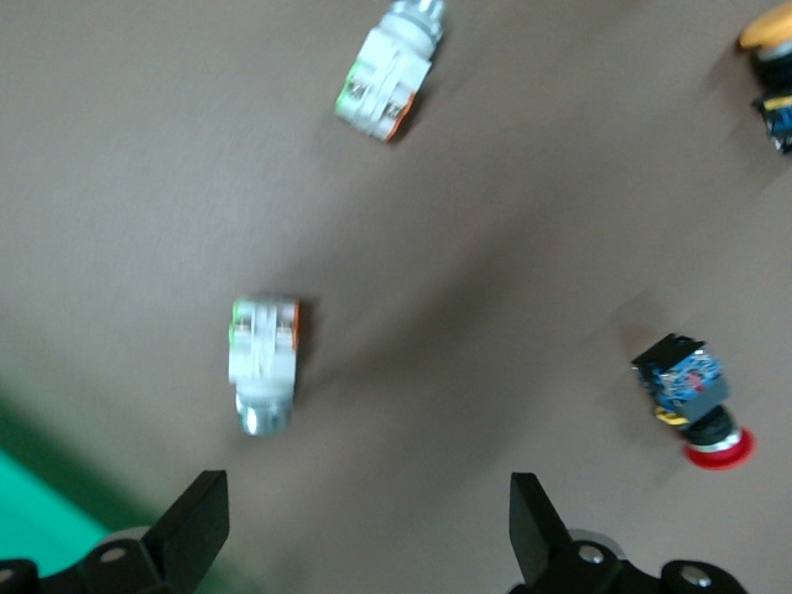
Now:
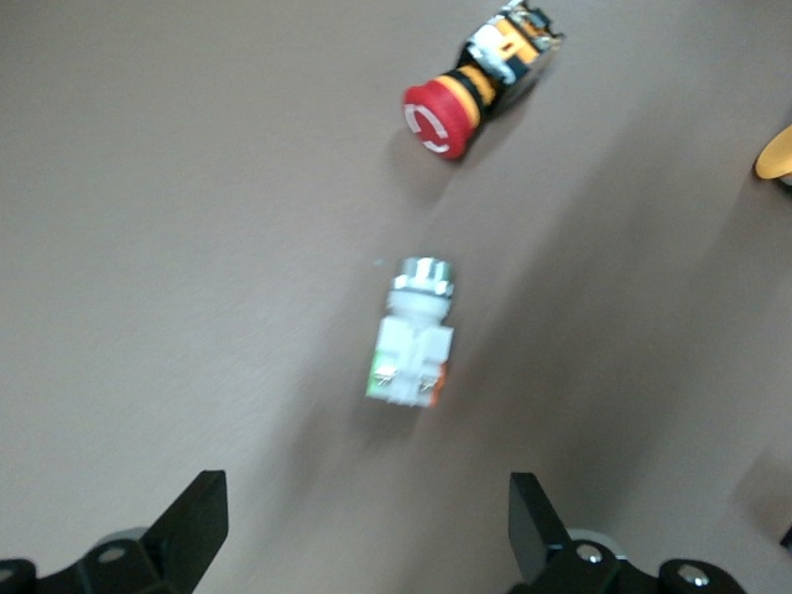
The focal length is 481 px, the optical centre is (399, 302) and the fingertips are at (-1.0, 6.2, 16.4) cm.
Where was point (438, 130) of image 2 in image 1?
out of view
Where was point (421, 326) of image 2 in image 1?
[404, 49]
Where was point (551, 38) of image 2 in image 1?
out of view
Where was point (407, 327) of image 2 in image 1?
[391, 45]
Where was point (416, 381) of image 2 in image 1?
[384, 101]
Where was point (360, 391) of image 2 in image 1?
[329, 106]
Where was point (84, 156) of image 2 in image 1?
out of view
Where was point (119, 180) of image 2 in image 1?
out of view
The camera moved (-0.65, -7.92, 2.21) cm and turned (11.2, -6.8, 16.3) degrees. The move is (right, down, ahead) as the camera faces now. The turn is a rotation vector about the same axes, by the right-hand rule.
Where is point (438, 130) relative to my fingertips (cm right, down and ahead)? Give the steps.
Match in image 1: out of view, so can't triangulate
Estimated depth ≈ 22.3 cm
Right of the camera = (x − centre x) × depth ÷ focal length = (438 − 399) × 22.3 ÷ 481 = 1.8 cm
Down from the camera = (y − centre y) × depth ÷ focal length = (130 − 302) × 22.3 ÷ 481 = -8.0 cm
Offset = (right, down, depth) − fingertips = (1.8, -8.0, 22.3) − (-1.0, 6.2, 16.4) = (2.8, -14.2, 5.9) cm
Would the fingertips close on that exact spot? no
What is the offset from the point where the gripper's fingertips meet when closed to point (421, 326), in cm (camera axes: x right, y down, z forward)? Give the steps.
Match in image 1: (404, 49)
Lens distortion: small
Corrected for the turn = (404, 49) rotated by (-11.2, 6.8, -16.3) degrees = (405, 158)
Shift in y = 158 − 326 = -168 px
Pixels from centre = 158 − 302 = -144 px
Depth = (focal length × move down − pixels from centre × move ahead) ÷ shift = (481 × (-7.92) − (-144) × 2.21) ÷ (-168) = (-3809.52 − (-318.24)) ÷ (-168) = -3491.28 ÷ (-168) = 20.8 cm
Right of the camera = (x − centre x) × depth ÷ focal length = (421 − 399) × 20.8 ÷ 481 = 1.0 cm
Down from the camera = (y − centre y) × depth ÷ focal length = (326 − 302) × 20.8 ÷ 481 = 1.0 cm
Offset = (right, down, depth) − fingertips = (1.0, 1.0, 20.8) − (-1.0, 6.2, 16.4) = (2.0, -5.2, 4.4) cm
Would the fingertips close on that exact spot? no
